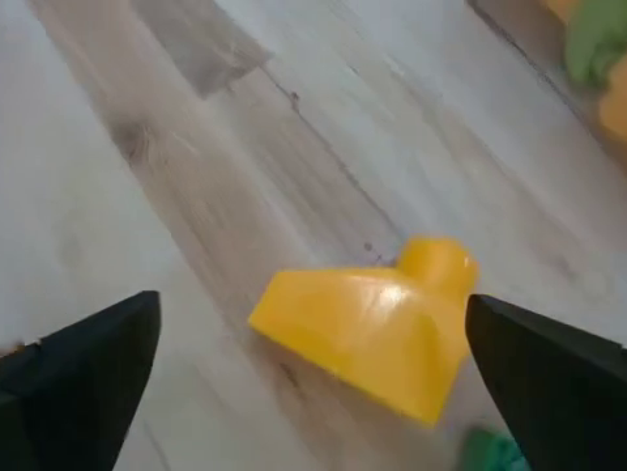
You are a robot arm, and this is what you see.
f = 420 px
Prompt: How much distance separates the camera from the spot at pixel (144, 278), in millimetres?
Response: approx. 167 millimetres

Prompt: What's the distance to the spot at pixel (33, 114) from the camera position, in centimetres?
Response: approx. 18.8 centimetres

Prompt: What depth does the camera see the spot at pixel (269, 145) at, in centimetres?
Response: approx. 18.6 centimetres

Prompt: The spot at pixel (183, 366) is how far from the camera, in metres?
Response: approx. 0.158 metres

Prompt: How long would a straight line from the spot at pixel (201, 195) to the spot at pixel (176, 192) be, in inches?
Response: approx. 0.4 inches

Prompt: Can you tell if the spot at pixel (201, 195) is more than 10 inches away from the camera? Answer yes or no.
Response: no

